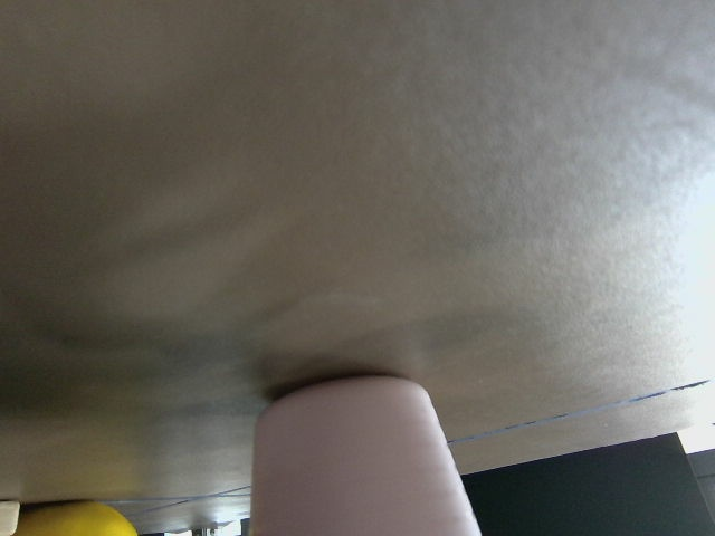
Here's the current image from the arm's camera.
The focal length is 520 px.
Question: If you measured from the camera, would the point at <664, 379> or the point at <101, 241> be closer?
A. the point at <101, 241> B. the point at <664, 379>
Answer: A

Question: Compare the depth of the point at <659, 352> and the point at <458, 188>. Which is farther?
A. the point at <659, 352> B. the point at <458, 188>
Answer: A

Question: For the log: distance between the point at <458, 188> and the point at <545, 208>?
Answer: 1.8 cm.

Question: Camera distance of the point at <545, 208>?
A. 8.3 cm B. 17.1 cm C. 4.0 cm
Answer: A

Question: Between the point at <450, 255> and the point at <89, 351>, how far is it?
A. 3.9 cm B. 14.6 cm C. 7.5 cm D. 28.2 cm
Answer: C

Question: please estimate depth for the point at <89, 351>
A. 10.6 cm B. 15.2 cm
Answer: A

